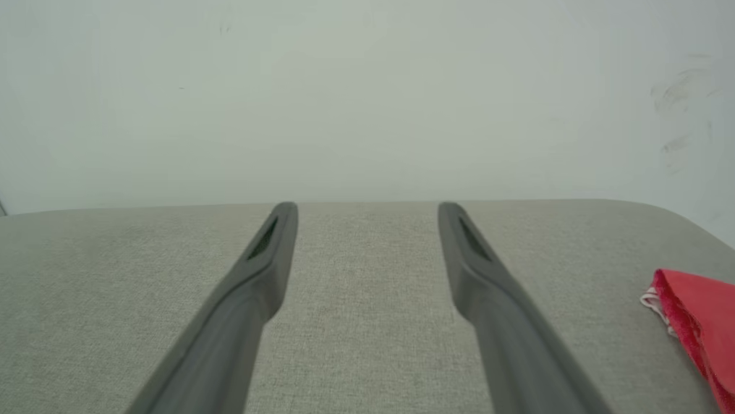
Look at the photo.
Is the surface at <88, 333> or the surface at <259, 393> the nearer one? Use a full sentence. From the camera's viewpoint, the closer of the surface at <88, 333> and the surface at <259, 393> is the surface at <259, 393>.
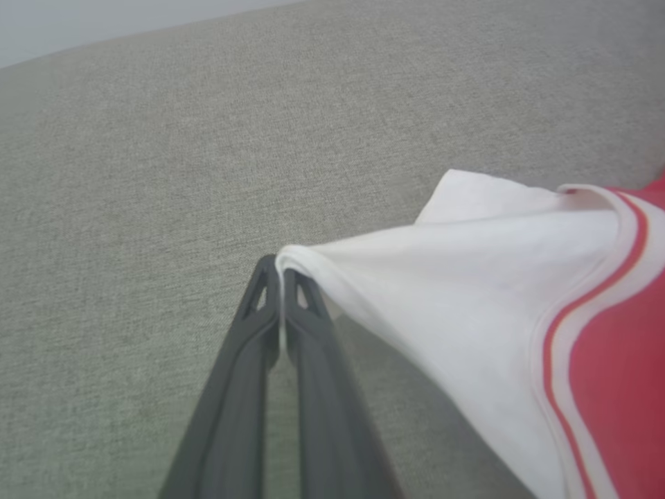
Is the surface at <64, 296> or the surface at <455, 34> the nearer one? Use a full sentence. From the camera's viewpoint, the closer of the surface at <64, 296> and the surface at <455, 34> is the surface at <64, 296>.
